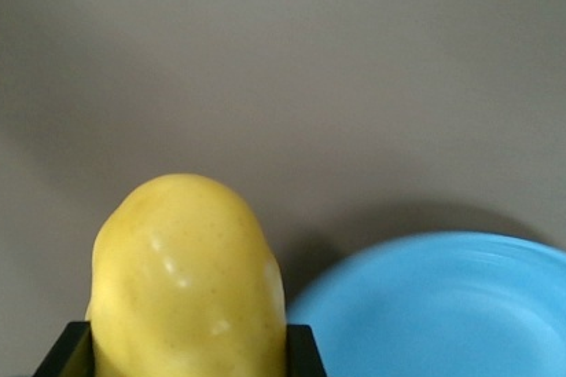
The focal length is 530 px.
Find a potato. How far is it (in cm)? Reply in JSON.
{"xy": [186, 313], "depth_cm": 13.2}
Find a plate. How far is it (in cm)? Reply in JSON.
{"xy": [496, 326], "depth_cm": 27.3}
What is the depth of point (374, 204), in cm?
27.9
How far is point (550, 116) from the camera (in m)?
0.258
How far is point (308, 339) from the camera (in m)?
0.143
